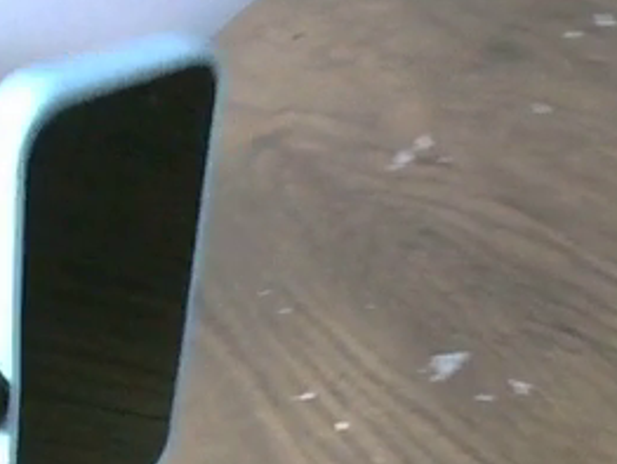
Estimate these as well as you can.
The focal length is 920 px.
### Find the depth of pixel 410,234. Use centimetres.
about 50.1 cm

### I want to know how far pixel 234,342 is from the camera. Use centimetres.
about 52.5 cm

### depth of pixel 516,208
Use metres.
about 0.466 m

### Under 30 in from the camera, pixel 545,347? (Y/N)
Y

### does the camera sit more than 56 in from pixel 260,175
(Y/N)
N

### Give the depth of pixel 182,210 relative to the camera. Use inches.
about 9.2 in

